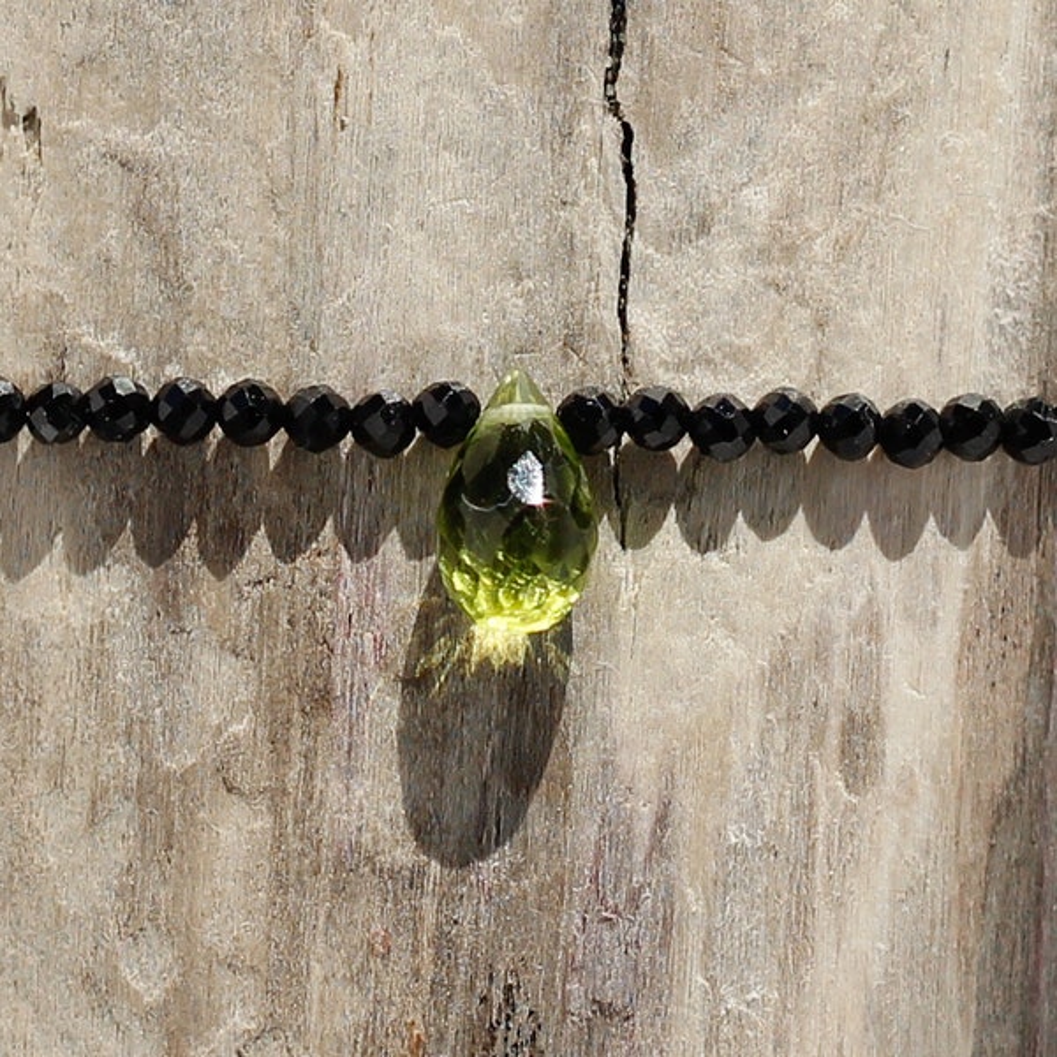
How much distance separates the camera from the green teardrop pendant at x=517, y=515 (meters)? 0.105 m
Estimate the distance that separates the green teardrop pendant at x=517, y=515 and the faceted black bead at x=446, y=413. (Unit: meters) 0.008 m
Looking at this photo, what's the depth of the faceted black bead at x=446, y=413 (meters)? 0.111 m
What's the depth of the spot at x=920, y=871 in this frame (meters)? 0.116 m
What is the true 3D distance from the spot at x=920, y=871 to the spot at x=502, y=492 (meters)? 0.029 m
From the camera, how far is the spot at x=242, y=414 (meters)? 0.110 m
Range to the spot at x=968, y=714 (meters)? 0.116 m
how far away is the spot at x=502, y=492 from the camera in this shot
(Unit: meters) 0.106 m
